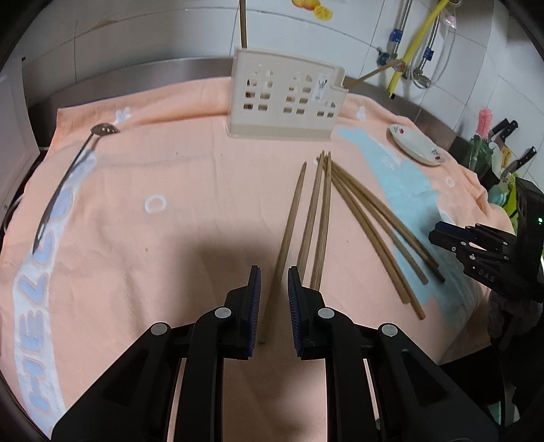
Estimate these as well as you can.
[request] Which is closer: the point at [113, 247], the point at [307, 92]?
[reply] The point at [113, 247]
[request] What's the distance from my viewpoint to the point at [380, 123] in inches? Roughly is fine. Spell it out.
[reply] Twenty inches
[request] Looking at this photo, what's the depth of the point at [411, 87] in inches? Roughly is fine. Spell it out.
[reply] Nineteen inches
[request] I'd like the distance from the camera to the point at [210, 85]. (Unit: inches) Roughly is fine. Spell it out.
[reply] Twelve inches
